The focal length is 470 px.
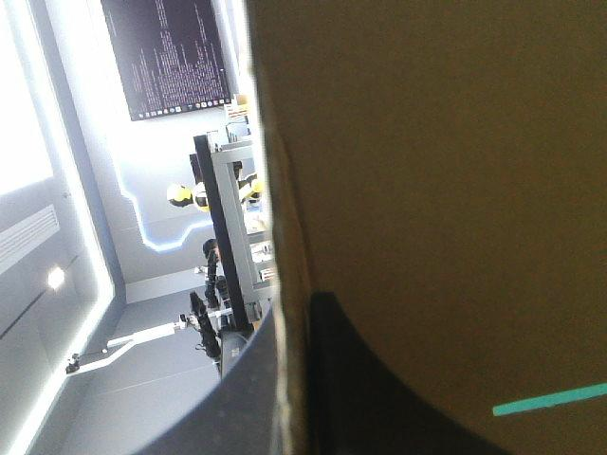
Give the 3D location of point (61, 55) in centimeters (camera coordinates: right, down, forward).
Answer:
(-191.7, -119.8, 381.0)

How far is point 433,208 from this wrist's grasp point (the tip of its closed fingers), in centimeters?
7.4

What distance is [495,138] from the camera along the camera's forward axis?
0.553ft

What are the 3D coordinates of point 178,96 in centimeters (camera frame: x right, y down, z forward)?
(-101.6, -90.9, 395.5)

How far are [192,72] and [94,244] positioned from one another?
1.686 meters

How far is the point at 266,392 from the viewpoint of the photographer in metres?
0.074

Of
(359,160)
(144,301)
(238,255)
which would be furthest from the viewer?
(144,301)

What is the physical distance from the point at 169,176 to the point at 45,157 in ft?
3.151

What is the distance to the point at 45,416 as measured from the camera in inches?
119.18

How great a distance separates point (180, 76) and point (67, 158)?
1.137m

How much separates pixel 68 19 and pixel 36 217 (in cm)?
159.0

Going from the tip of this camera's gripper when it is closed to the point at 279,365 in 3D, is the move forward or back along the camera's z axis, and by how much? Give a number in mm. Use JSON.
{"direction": "back", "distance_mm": 37}

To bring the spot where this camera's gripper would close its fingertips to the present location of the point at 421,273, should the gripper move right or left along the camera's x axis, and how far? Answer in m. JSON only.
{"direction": "right", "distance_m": 0.042}

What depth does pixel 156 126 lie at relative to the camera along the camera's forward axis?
4042mm

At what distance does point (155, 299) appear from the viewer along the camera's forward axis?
4.424m

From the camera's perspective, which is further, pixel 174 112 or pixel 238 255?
pixel 174 112

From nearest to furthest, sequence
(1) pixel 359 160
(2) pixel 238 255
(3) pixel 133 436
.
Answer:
(1) pixel 359 160 < (2) pixel 238 255 < (3) pixel 133 436

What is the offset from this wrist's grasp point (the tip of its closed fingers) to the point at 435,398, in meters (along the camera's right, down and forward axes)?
(0.047, 0.038, 0.049)

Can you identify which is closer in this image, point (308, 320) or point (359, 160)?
point (308, 320)

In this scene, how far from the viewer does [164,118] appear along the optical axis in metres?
4.028

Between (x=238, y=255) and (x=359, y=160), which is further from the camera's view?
(x=238, y=255)

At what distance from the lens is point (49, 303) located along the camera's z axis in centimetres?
338.4

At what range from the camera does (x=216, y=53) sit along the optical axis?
152.80 inches

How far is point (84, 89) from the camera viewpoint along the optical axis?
390.4 cm

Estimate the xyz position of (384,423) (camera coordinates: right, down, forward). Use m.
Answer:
(0.012, 0.030, 0.064)

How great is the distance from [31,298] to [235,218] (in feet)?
7.408

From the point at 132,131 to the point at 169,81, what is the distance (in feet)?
1.792
